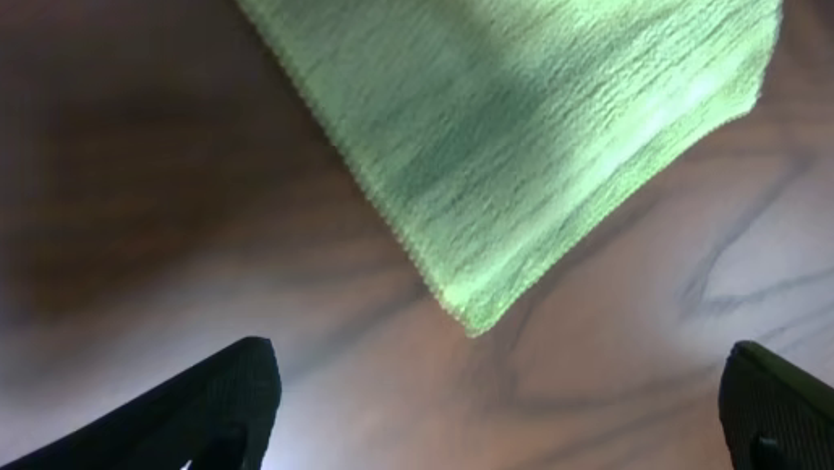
Query: Quick sanity check: is the green cloth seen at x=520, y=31 closer than 7 centimetres to the end effector tips?
Result: No
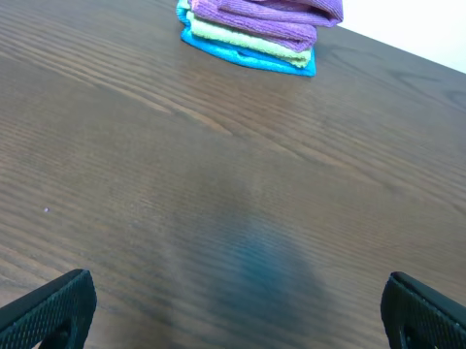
Query: Quick sanity check: is the blue cloth seen at x=243, y=56 closer than 20 centimetres to the end effector tips?
Result: No
